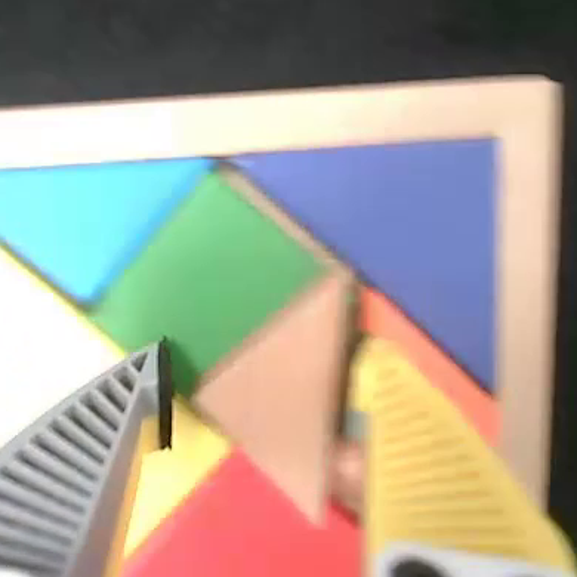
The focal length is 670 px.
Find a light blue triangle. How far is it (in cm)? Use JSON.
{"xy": [76, 221], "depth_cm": 12.3}
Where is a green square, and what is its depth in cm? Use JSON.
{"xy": [221, 268], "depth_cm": 12.5}
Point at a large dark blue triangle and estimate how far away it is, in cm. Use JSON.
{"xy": [404, 210], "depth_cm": 12.4}
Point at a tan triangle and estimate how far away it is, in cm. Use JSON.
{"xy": [272, 395], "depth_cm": 12.9}
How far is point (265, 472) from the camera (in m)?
0.133
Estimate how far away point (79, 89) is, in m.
0.120
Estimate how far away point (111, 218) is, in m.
0.123
